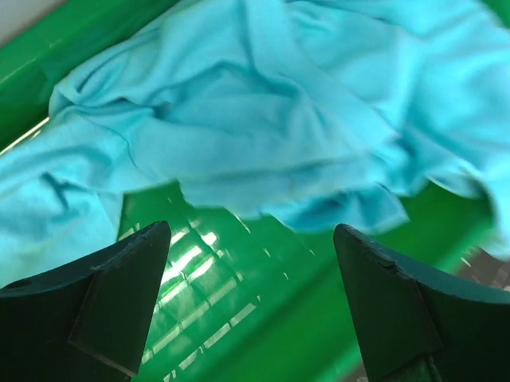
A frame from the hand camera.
camera-to-turquoise cloth near (308, 113) distance = 0.172 metres.
camera-to-green tray near (252, 308) distance = 0.239 metres.
the turquoise cloth near (308, 113) side-to-side offset from the gripper axis = Right: 0.031 metres.
